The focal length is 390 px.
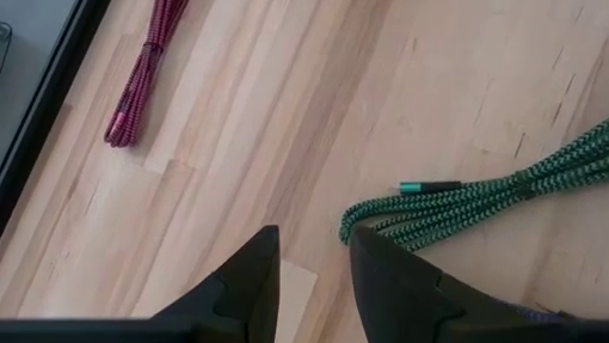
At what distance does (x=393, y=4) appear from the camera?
0.800 ft

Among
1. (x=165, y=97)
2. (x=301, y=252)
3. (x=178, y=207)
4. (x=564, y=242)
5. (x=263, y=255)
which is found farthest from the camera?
(x=165, y=97)

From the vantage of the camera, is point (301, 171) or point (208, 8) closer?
point (301, 171)

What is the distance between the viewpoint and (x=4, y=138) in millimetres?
1967

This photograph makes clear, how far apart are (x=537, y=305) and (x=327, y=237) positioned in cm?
10.3

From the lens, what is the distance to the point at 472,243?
0.190 meters

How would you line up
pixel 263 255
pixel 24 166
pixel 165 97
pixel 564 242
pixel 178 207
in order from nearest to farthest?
pixel 263 255 < pixel 564 242 < pixel 178 207 < pixel 165 97 < pixel 24 166

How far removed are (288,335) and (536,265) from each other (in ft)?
0.419

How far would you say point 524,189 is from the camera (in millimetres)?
177

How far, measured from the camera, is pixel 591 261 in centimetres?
17.1

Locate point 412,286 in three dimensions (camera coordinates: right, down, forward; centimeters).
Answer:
(1.9, 2.0, 6.9)

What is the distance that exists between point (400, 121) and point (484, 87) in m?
0.045

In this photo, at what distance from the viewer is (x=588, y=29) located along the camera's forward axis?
0.198m

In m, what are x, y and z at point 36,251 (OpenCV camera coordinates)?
(-0.227, 0.068, 0.311)

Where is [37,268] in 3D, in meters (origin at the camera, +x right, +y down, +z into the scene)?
(-0.222, 0.080, 0.305)

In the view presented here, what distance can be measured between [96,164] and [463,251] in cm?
28.2

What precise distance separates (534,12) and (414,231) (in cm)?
13.2

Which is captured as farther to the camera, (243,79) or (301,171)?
(243,79)

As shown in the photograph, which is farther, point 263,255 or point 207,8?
point 207,8

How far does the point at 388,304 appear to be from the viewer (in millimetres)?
79

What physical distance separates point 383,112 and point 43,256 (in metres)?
0.293

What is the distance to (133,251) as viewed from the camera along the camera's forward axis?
27.1 centimetres

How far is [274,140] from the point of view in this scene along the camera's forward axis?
25.0cm
